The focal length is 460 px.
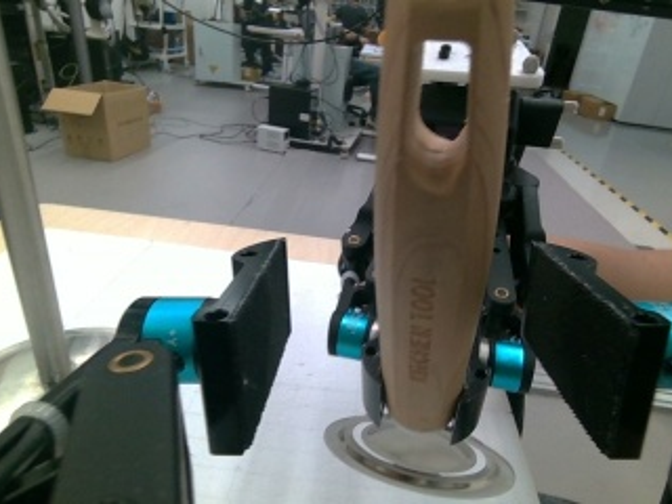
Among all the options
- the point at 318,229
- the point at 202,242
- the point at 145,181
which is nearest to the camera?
the point at 202,242

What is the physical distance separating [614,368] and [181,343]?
75mm

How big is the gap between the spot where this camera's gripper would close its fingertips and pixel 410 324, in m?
0.011

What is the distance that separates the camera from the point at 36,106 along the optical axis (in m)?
3.167

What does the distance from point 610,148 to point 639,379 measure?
16.100 feet

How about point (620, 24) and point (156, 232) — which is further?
point (620, 24)

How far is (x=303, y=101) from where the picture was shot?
299.7cm

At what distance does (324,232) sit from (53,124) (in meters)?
2.162

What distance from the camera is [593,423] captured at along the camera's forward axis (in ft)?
0.261

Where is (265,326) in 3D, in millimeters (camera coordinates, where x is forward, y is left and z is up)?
(91, 14, -15)

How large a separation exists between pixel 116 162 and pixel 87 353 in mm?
2498

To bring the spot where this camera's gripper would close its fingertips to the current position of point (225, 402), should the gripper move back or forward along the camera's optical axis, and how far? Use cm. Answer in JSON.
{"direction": "back", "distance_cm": 3.3}

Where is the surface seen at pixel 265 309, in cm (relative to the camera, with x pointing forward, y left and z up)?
(9.1, 1.4, -1.1)

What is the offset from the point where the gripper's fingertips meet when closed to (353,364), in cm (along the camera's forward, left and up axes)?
(27.0, 0.1, -8.7)

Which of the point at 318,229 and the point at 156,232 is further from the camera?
the point at 318,229

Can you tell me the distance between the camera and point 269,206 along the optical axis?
2219mm

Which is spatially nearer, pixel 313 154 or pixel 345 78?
pixel 313 154

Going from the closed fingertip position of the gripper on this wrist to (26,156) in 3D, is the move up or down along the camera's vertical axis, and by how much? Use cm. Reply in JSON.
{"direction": "up", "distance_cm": 5.9}

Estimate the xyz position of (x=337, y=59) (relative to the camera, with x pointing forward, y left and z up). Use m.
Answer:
(3.200, -0.011, 1.351)

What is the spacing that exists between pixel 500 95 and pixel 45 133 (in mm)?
3415

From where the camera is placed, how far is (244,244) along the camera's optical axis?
1.880ft

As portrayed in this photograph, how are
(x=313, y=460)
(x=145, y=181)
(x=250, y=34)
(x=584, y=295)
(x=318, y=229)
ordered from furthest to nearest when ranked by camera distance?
(x=250, y=34), (x=145, y=181), (x=318, y=229), (x=313, y=460), (x=584, y=295)

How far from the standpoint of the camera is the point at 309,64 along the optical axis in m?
3.107

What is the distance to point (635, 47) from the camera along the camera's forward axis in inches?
181.91

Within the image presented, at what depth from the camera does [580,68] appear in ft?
17.190

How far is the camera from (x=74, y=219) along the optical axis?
0.607m

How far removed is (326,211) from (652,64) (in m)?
4.477
